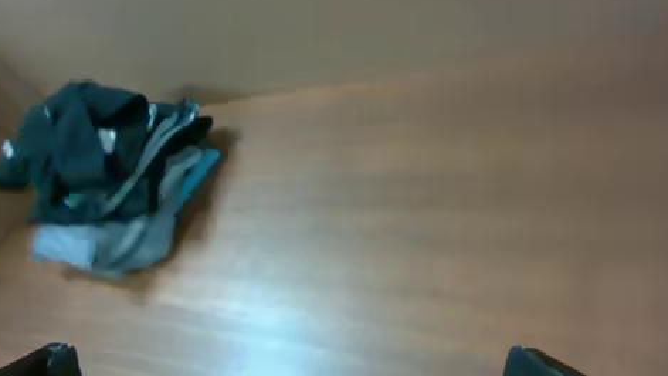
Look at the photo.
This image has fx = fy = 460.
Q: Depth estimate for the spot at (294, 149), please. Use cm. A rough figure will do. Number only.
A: 66
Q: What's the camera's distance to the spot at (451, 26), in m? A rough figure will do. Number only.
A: 0.57
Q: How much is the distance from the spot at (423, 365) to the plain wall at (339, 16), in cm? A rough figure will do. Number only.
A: 43
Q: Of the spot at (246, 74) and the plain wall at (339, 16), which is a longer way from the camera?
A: spot at (246, 74)
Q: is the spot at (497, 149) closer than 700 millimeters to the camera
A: Yes.
